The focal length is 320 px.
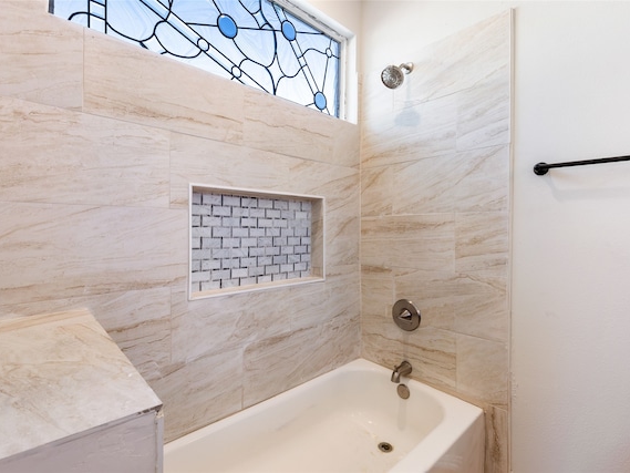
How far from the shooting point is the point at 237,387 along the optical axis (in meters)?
1.40

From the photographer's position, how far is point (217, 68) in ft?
4.66

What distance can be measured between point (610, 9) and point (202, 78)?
1514 millimetres

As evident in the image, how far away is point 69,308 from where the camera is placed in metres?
1.01

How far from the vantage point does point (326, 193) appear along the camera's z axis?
1.73 metres

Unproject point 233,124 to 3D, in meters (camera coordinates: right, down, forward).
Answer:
(-0.35, -0.48, 1.36)

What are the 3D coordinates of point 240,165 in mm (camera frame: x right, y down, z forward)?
(-321, -307, 1390)

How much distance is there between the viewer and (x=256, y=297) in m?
1.46

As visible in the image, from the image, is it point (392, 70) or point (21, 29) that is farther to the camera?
point (392, 70)

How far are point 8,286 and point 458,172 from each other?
5.66 feet

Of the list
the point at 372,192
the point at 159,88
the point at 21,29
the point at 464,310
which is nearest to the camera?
the point at 21,29

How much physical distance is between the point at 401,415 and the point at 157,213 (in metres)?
1.53

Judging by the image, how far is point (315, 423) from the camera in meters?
1.67

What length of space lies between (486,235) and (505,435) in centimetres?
87

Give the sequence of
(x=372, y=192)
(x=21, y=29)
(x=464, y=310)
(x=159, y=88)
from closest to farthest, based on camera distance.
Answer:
(x=21, y=29) → (x=159, y=88) → (x=464, y=310) → (x=372, y=192)

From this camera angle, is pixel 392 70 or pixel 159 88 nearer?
pixel 159 88

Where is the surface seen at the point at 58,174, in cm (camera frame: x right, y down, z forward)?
(-79, -19, 98)

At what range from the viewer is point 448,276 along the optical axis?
1564mm

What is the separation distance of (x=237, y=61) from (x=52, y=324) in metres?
1.27

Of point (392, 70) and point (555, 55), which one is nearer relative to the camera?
point (555, 55)

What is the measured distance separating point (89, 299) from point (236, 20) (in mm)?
1349

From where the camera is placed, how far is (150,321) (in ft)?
3.81

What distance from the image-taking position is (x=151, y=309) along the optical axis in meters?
1.16
